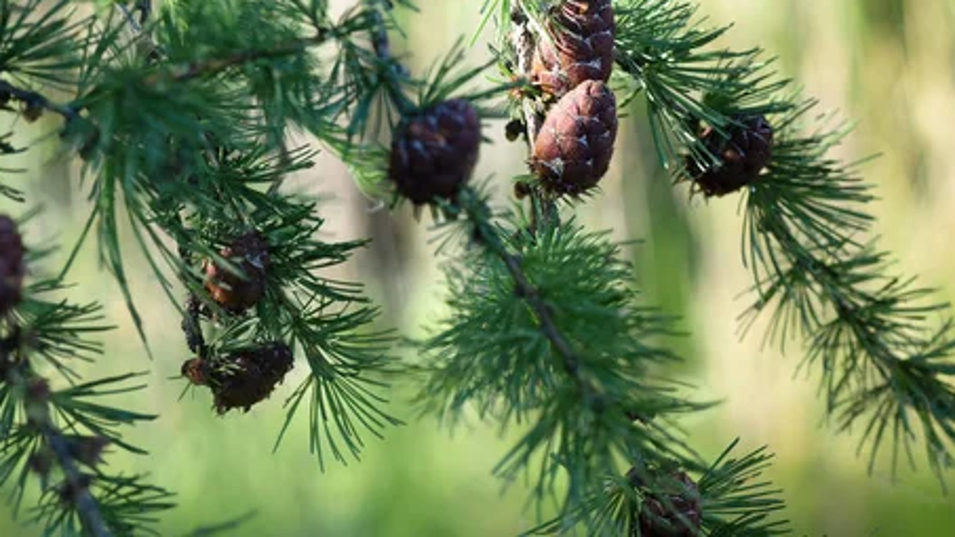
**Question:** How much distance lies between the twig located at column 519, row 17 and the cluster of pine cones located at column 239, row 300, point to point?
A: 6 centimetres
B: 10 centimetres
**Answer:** B

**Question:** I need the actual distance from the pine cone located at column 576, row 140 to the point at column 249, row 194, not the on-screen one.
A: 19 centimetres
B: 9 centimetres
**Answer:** B

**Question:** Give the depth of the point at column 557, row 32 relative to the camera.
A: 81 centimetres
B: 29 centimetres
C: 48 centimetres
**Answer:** C

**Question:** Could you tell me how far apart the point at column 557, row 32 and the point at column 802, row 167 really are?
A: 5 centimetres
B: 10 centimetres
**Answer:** B

